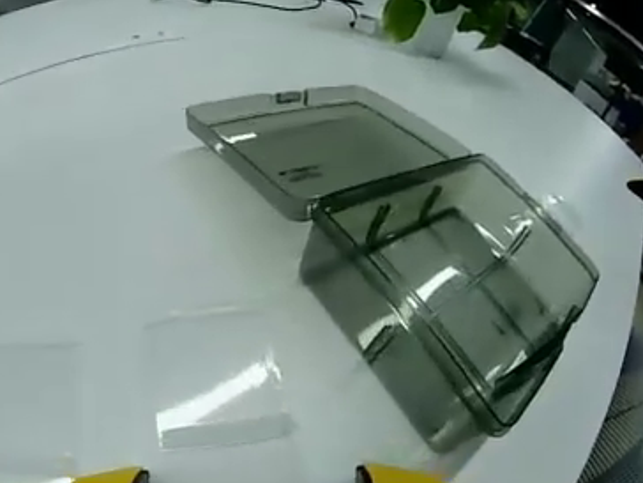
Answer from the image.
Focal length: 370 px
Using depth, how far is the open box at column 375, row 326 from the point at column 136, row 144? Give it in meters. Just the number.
0.197
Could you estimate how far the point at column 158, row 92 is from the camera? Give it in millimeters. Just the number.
288
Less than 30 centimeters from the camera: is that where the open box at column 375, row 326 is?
yep
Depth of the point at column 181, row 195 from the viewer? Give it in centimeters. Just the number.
20.3
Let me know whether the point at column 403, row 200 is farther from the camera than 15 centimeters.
yep
